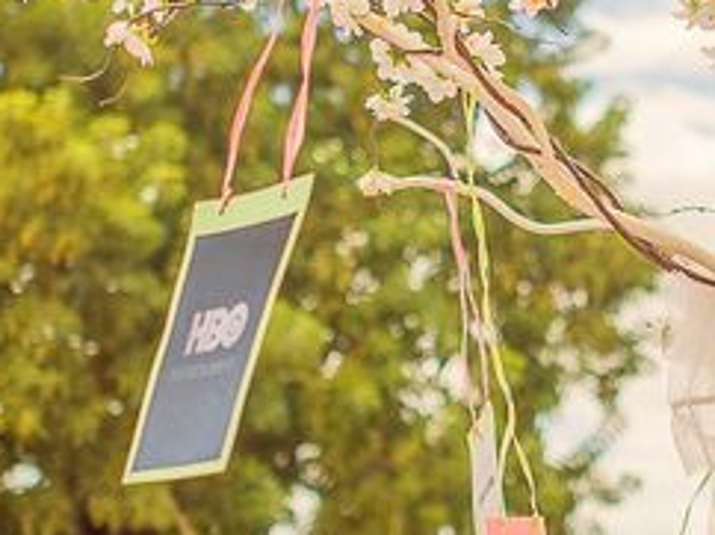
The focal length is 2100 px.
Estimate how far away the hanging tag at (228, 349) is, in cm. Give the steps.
Opposite edges: (257, 189), (169, 482)
Physical span ≈ 37.0 cm
Apparent span = √((257 - 169)² + (482 - 189)²) = 306 px
Distance from the camera = focal length × physical span / apparent span = 2100 × 37.0 / 306 = 253.9 cm
